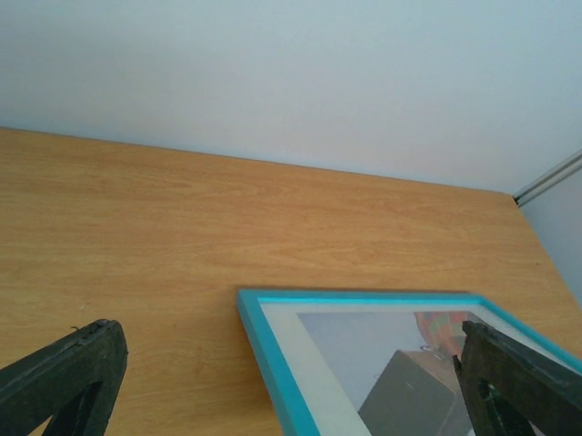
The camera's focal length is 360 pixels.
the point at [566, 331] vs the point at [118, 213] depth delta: 21.5 cm.
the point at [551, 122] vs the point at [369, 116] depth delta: 10.1 cm.
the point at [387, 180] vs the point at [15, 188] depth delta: 29.6 cm.
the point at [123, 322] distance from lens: 39.2 cm.
